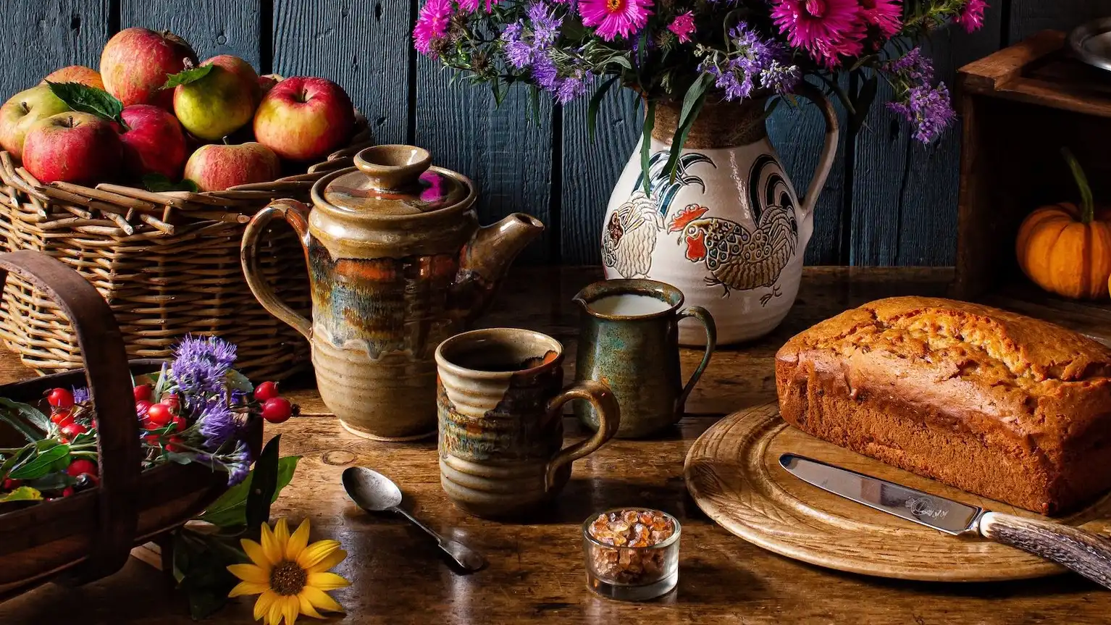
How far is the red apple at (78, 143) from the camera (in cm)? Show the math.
Opposite edges: (22, 148), (122, 148)
Physical size ≈ 6.2 cm
Size in the image = 122 − 22 = 100 px
Focal length ≈ 3060 px
Depth = focal length × physical size ÷ size in the image = 3060 × 6.2 ÷ 100 = 189.7 cm
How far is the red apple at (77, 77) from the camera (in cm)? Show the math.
Opposite edges: (44, 76), (103, 84)
Physical size ≈ 3.9 cm
Size in the image = √((103 − 44)² + (84 − 76)²) = 60 px
Depth = focal length × physical size ÷ size in the image = 3060 × 3.9 ÷ 60 = 198.9 cm
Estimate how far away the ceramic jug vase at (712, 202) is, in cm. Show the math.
Opposite edges: (719, 102), (719, 345)
Physical size ≈ 15.8 cm
Size in the image = 345 − 102 = 243 px
Depth = focal length × physical size ÷ size in the image = 3060 × 15.8 ÷ 243 = 199.0 cm
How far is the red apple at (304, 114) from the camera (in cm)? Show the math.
Opposite edges: (253, 119), (354, 119)
Physical size ≈ 6.5 cm
Size in the image = 354 − 253 = 101 px
Depth = focal length × physical size ÷ size in the image = 3060 × 6.5 ÷ 101 = 196.9 cm
